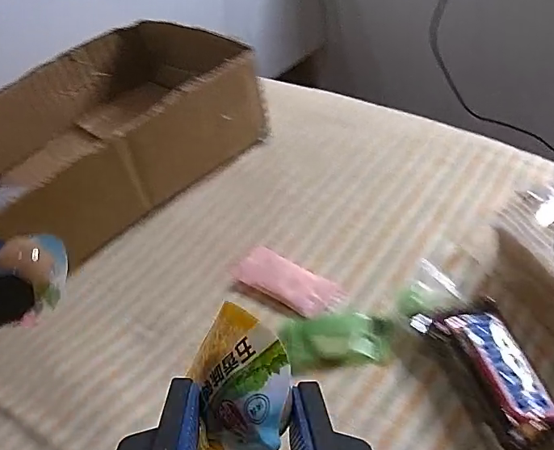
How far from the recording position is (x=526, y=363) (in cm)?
16.3

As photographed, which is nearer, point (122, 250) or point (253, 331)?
point (253, 331)

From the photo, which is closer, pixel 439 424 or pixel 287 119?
pixel 439 424

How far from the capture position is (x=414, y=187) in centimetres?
26.7

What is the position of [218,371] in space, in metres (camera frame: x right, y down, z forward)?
(-0.014, 0.035, 0.117)

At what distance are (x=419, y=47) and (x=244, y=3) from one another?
225mm

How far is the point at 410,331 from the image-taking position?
7.96 inches

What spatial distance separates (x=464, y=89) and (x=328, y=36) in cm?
22.3

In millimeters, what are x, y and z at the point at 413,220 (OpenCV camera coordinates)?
(70, -3, 250)

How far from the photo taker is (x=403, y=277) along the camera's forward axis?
0.736 ft

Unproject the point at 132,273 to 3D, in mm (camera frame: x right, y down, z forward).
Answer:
(-76, 25, 254)

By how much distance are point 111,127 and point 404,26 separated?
408mm

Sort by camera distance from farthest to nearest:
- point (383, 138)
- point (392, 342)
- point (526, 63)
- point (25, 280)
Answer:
1. point (526, 63)
2. point (383, 138)
3. point (392, 342)
4. point (25, 280)

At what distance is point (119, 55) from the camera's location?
0.387 meters

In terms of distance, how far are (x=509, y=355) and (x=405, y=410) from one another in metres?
0.045

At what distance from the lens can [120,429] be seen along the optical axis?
0.609 feet

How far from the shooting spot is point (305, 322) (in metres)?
0.211

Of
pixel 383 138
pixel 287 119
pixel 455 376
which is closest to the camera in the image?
pixel 455 376

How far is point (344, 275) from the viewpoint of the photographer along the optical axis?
0.232m

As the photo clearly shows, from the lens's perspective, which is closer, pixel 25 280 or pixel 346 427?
pixel 25 280

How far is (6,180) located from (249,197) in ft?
0.658

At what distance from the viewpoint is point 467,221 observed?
24.3 centimetres

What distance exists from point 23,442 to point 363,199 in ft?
0.688
